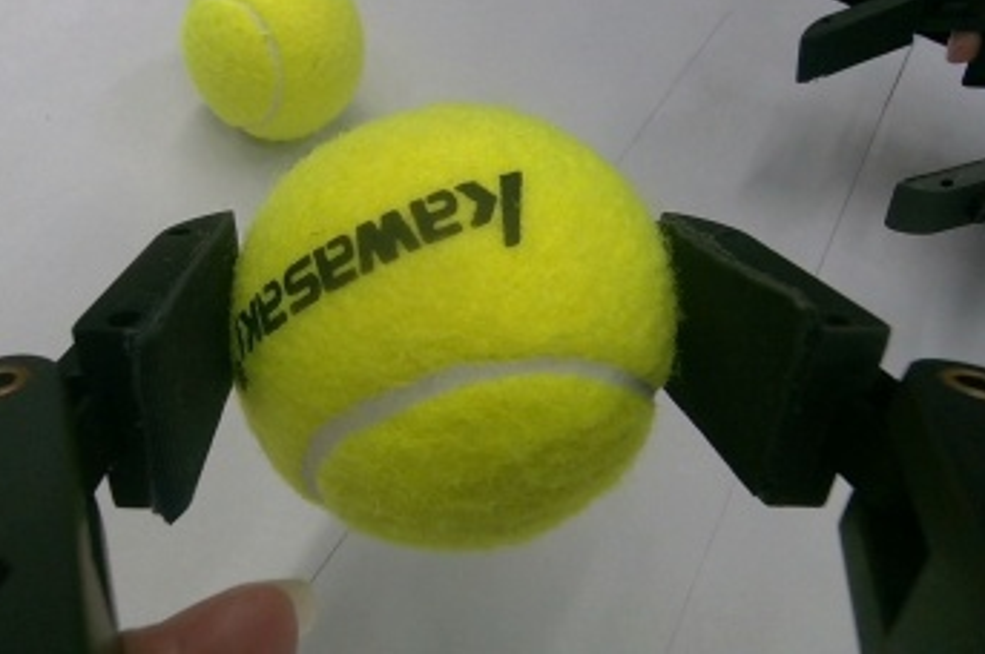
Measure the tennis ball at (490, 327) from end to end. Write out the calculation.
Physical size ≈ 6.7 cm
Endpoints: (231, 327), (673, 327)
Size in pixels = 673 − 231 = 442 px
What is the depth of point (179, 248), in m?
0.10
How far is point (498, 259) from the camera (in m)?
0.08
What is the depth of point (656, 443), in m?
0.21
